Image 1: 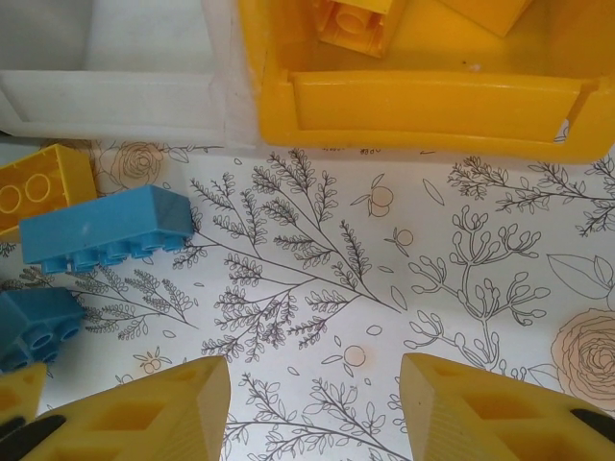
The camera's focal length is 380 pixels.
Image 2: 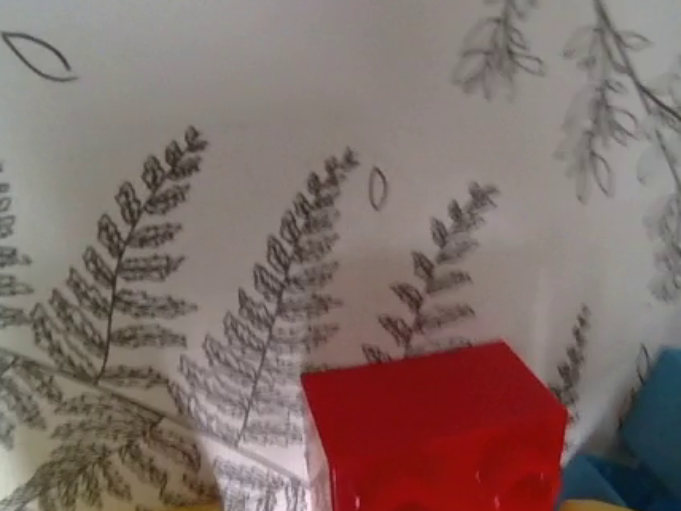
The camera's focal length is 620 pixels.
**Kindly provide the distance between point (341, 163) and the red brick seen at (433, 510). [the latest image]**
2 inches

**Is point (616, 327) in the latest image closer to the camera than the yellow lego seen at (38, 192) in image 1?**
Yes

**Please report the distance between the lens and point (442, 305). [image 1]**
6 inches

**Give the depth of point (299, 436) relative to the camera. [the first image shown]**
6 inches

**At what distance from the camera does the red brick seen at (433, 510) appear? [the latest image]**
3 inches

